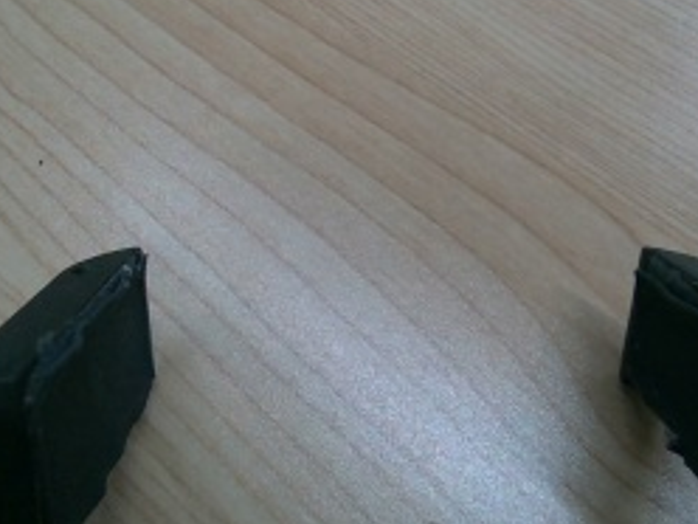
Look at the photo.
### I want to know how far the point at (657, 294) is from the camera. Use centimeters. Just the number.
8.3

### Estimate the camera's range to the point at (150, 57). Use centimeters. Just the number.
13.6

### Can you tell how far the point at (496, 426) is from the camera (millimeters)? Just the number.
100

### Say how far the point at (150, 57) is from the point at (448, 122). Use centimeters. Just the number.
6.9

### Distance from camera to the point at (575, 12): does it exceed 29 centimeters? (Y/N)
N

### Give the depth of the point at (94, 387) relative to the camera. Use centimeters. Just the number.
7.1

